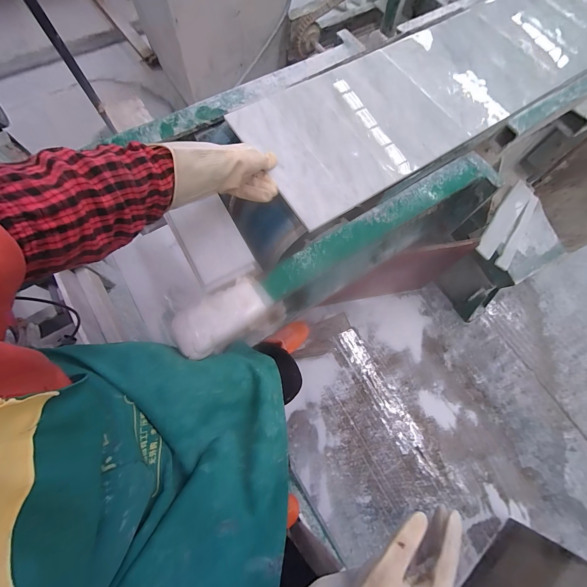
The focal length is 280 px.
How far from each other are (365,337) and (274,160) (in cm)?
87.8

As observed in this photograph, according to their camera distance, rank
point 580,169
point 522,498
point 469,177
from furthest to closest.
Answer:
1. point 522,498
2. point 580,169
3. point 469,177

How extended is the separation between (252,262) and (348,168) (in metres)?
0.257

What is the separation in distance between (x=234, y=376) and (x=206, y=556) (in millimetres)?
231

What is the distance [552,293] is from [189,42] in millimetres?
1932

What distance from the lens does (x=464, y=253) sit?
907 mm

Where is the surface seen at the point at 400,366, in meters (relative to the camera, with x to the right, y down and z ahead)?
(0.446, 0.305, 1.156)

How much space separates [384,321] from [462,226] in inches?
18.67

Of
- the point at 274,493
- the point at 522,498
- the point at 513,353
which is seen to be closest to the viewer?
the point at 274,493

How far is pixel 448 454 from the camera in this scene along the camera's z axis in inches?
41.88

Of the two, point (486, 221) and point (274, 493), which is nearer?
point (274, 493)

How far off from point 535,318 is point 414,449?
2.638 feet

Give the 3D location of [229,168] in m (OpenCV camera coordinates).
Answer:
(-0.099, -0.192, 0.427)

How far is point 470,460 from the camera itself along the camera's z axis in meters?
1.062

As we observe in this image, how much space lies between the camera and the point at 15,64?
5.145 ft

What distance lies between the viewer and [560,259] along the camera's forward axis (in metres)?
1.318

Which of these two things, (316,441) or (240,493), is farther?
(316,441)

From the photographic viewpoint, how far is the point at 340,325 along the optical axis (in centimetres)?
102.6

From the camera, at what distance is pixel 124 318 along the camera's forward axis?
3.262 ft

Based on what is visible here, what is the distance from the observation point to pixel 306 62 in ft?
2.230

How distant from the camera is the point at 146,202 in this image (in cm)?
33.6

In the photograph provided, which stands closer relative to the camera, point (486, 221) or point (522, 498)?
point (486, 221)

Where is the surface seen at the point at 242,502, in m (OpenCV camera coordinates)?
(-0.074, 0.302, 0.402)
